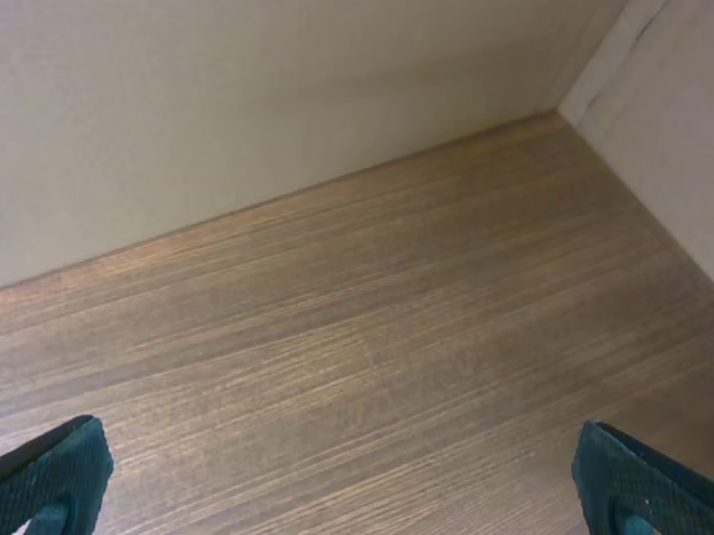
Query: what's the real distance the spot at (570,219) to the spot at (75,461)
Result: 472 millimetres
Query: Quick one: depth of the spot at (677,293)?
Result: 439 millimetres
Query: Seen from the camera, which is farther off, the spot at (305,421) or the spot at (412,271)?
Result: the spot at (412,271)
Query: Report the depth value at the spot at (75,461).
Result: 82 millimetres
